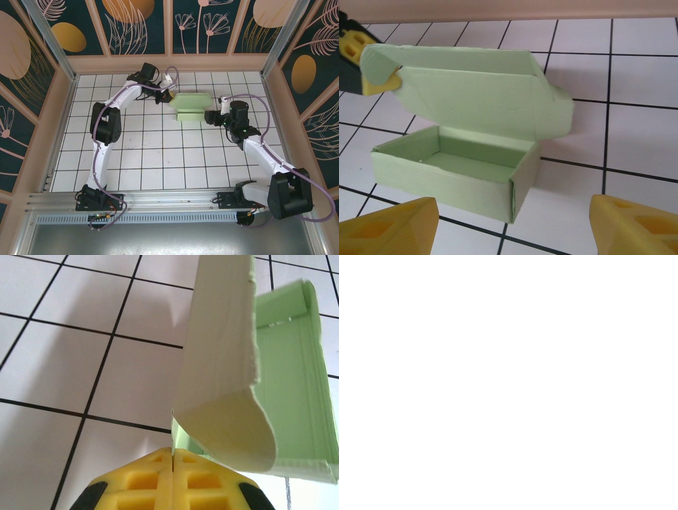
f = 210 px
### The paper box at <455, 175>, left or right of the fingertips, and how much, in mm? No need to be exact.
46 mm left.

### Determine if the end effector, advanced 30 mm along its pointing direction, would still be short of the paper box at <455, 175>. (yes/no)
Yes.

